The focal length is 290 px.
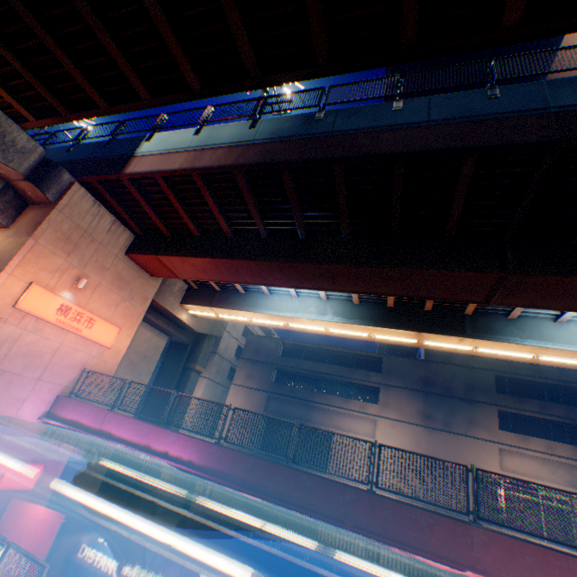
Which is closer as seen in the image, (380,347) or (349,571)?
(349,571)

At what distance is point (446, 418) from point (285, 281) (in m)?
22.2

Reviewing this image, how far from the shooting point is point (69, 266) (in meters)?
12.1

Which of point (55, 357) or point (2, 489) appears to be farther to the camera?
point (55, 357)

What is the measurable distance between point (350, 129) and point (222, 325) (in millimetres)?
18516

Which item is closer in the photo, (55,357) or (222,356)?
(55,357)

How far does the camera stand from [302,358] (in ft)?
105

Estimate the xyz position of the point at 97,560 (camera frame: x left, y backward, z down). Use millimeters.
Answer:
(5592, -8461, 7972)

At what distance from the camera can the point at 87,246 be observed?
12.7m

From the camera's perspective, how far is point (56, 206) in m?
11.5

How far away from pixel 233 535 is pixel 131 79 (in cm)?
1035

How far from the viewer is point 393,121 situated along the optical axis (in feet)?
28.5

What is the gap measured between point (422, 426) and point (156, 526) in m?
28.6

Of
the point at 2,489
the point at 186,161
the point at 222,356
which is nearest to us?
the point at 2,489

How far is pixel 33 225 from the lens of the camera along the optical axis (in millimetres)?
11195

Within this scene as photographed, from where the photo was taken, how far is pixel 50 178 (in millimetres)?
11531

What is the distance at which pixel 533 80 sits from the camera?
58.9ft

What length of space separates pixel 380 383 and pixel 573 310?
67.2ft

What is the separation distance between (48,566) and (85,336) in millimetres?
9507

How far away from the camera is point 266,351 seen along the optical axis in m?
33.2

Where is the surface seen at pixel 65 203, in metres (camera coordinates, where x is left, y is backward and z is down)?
(9.09, -11.76, -3.47)

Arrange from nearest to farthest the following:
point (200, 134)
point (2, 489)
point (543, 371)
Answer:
point (2, 489), point (200, 134), point (543, 371)

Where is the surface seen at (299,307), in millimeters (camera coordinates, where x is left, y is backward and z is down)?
(-646, -16547, 1112)
